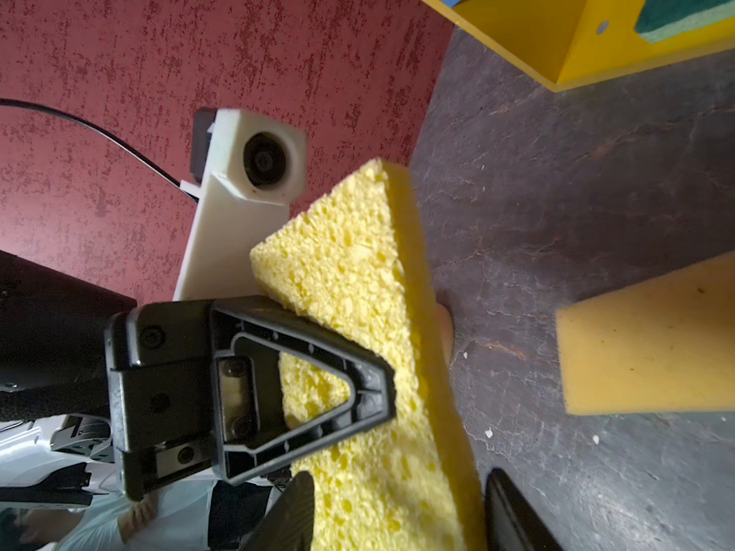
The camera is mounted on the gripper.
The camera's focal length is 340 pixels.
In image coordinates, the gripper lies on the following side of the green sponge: left.
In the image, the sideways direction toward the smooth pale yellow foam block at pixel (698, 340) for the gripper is right.
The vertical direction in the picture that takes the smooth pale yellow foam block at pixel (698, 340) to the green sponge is up.
